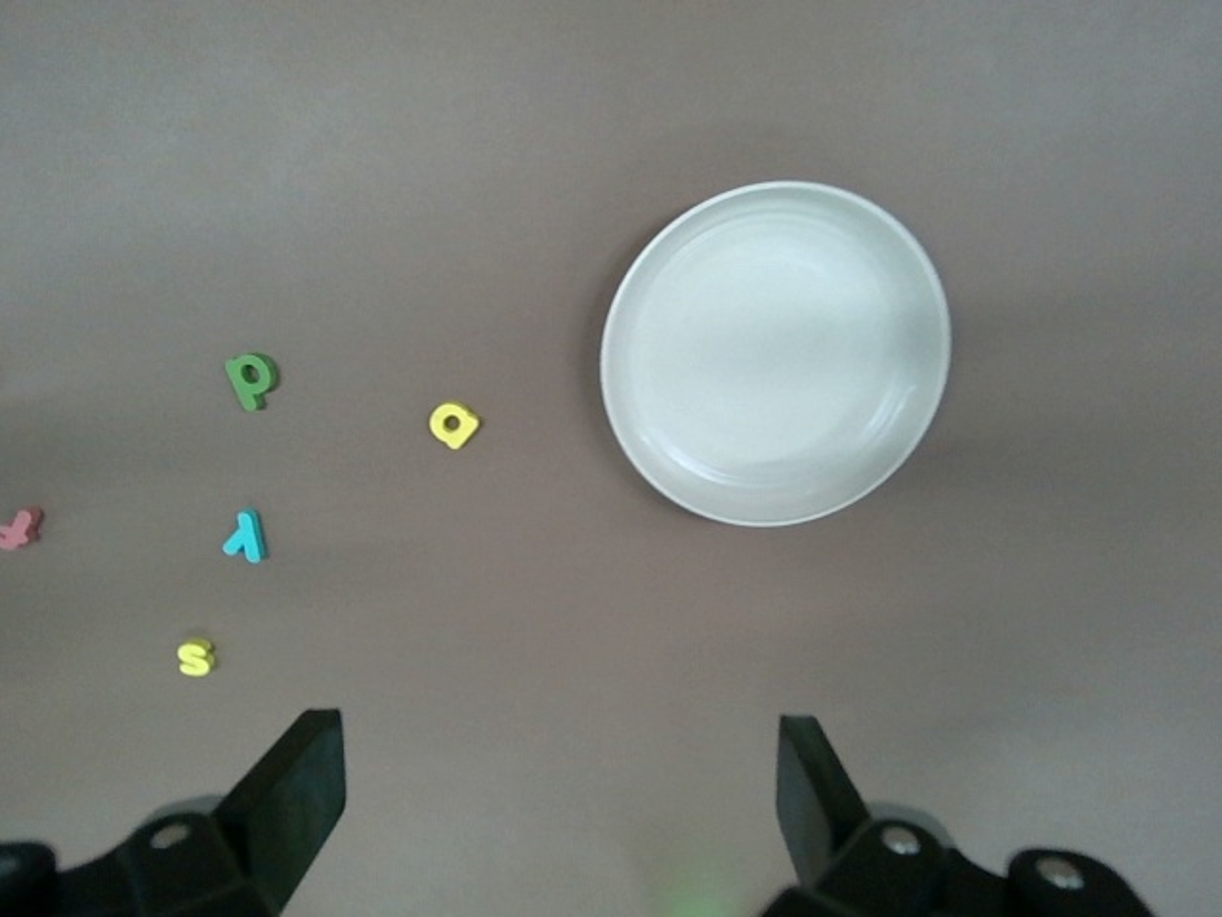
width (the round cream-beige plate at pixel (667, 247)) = 19.9 centimeters
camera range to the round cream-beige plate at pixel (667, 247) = 40.7 centimeters
